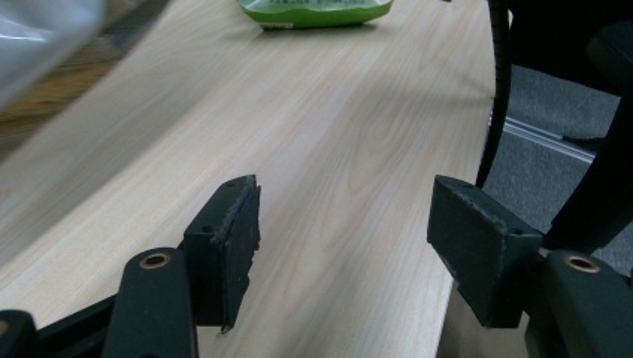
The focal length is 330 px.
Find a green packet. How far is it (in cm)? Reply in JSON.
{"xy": [320, 17], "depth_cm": 29.9}
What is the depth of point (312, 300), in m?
0.158
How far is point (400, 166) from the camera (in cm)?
21.6
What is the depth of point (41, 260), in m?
0.158
